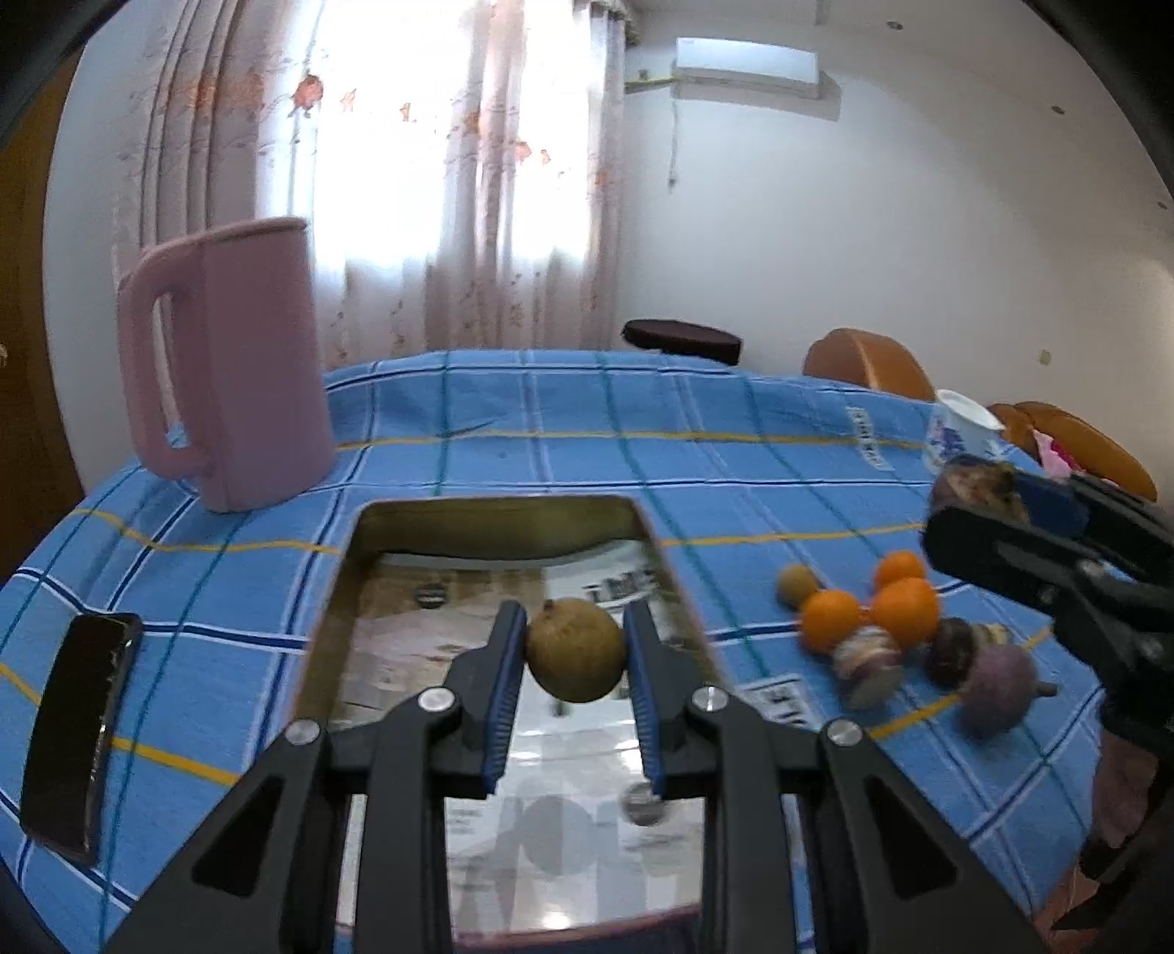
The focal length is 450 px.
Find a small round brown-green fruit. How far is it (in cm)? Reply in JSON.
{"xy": [577, 650], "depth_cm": 10.3}
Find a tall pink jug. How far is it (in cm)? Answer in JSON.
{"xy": [242, 343], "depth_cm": 23.2}
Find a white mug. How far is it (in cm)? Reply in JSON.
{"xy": [943, 442], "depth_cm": 39.9}
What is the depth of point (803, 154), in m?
1.646
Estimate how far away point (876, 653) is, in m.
0.164
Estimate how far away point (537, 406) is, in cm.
41.0
